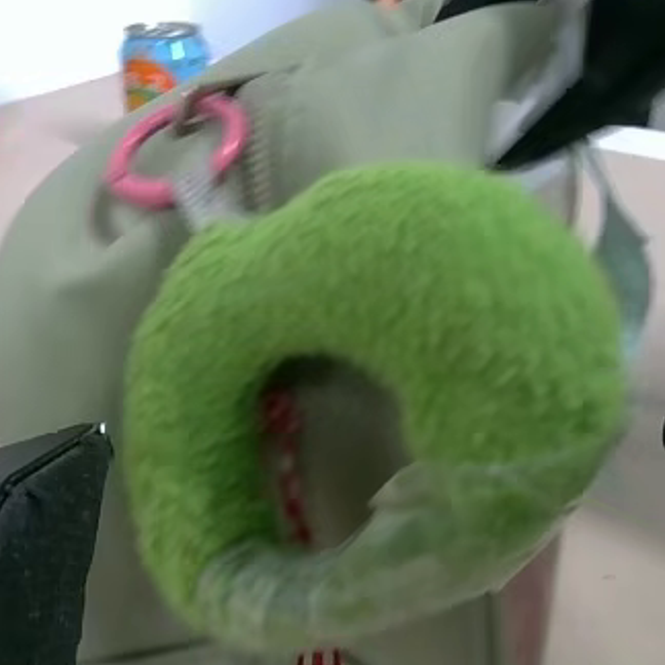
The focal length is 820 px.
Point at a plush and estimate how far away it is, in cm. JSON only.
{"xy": [427, 276], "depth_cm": 8.9}
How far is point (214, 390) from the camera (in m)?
0.108
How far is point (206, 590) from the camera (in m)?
0.107
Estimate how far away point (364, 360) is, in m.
0.096
